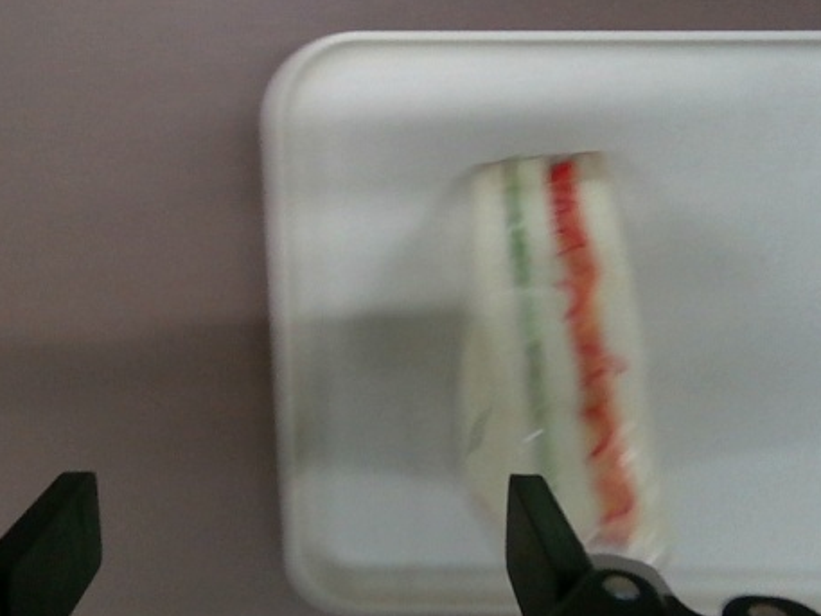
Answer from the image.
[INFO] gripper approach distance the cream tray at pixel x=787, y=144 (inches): 4.8
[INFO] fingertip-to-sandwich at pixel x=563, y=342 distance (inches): 4.0
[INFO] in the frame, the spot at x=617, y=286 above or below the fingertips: above
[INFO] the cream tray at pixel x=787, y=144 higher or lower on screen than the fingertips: higher
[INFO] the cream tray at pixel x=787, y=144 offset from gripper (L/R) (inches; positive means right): +7.1
